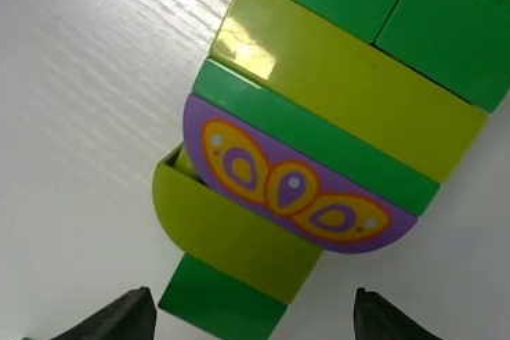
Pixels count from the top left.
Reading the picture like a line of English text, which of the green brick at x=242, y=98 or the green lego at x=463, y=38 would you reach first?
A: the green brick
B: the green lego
A
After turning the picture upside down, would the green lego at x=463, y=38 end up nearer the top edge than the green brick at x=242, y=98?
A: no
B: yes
A
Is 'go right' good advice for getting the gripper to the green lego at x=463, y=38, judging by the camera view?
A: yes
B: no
A
